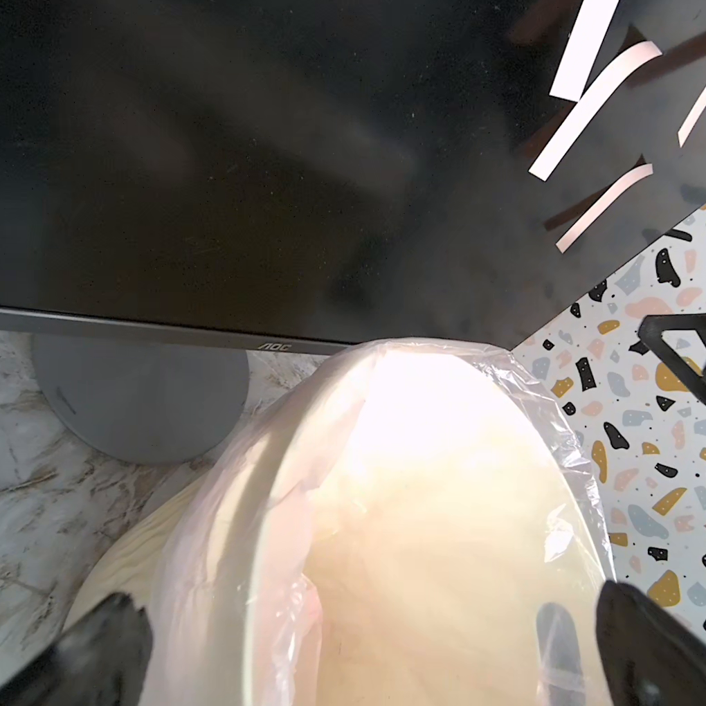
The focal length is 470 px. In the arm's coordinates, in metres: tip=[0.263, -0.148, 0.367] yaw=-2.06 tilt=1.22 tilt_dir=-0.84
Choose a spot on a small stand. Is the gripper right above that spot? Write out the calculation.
Small stand: at (148, 401)
Going straight down, the gripper lands at: (236, 630)
Error right in the picture ≈ 0.030 m (measured parallel to the ground, though from here the point appears left of the landing spot)
Error up in the picture ≈ 0.192 m
Picture right, in the arm's axes = (cos(yaw), sin(yaw)) = (cos(-2.06), sin(-2.06)) = (-0.470, -0.883)
Picture up, in the arm's axes = (-sin(yaw), cos(yaw)) = (0.883, -0.470)
Move = error right × picture right + error up × picture up = 0.030 × (-0.470, -0.883) + 0.192 × (0.883, -0.470) = (0.155, -0.117) m
Goal = tip + move = (0.263, -0.148) + (0.155, -0.117) = (0.418, -0.265) m
Length of the move = √(0.155² + (-0.117)²) = 0.194 m
Lined up (within 0.02 m)? 0.194 ≥ 0.02, so no
